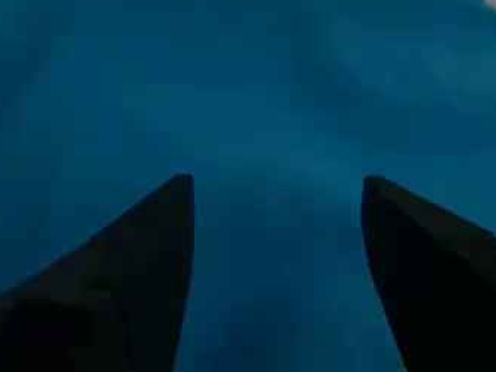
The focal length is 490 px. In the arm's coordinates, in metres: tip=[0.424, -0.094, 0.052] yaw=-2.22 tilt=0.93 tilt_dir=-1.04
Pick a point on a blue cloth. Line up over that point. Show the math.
Blue cloth: pixel (70, 73)
Where the gripper would land: (219, 241)
Offset right in the picture ≈ -0.049 m
Offset up in the picture ≈ 0.043 m
Picture right, in the arm's axes = (cos(yaw), sin(yaw)) = (cos(-2.22), sin(-2.22)) = (-0.605, -0.797)
Picture up, in the arm's axes = (-sin(yaw), cos(yaw)) = (0.797, -0.605)
Move = offset right * picture right + offset up * picture up = -0.049 * (-0.605, -0.797) + 0.043 * (0.797, -0.605) = (0.064, 0.013) m
Target = tip + move = (0.424, -0.094) + (0.064, 0.013) = (0.488, -0.081) m
Distance to move = sqrt(0.064^2 + 0.013^2) = 0.065 m
Lined up to begin with (within 0.02 m)? 0.065 >= 0.02, so no
